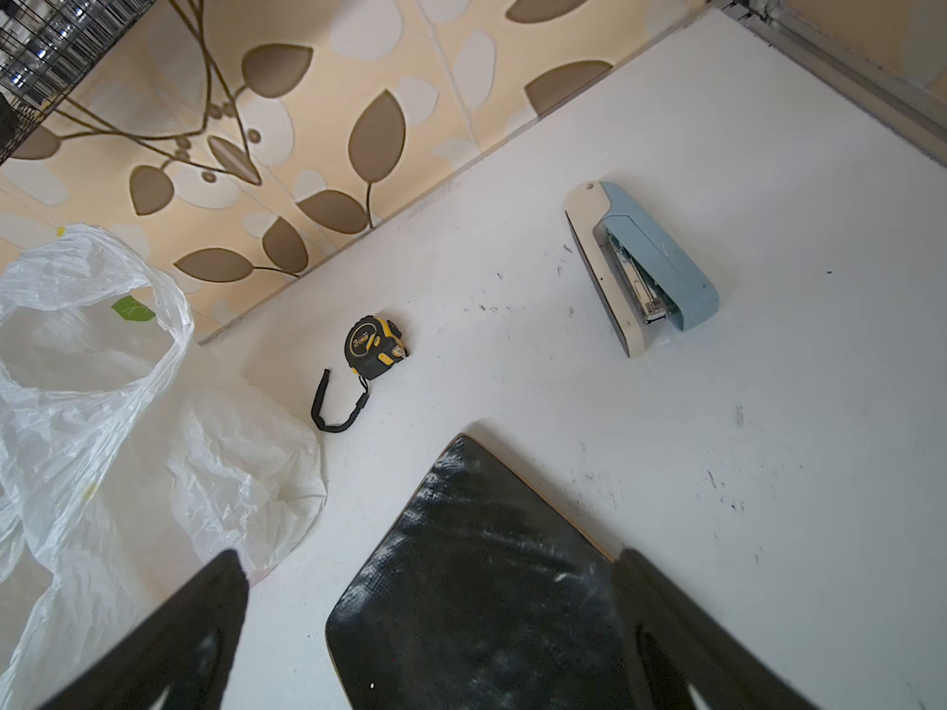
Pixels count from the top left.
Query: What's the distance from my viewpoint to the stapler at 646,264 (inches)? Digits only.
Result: 11.8
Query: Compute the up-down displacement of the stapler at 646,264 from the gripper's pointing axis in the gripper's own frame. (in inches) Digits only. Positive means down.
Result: -0.2
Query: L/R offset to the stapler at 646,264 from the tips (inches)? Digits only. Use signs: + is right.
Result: 6.6
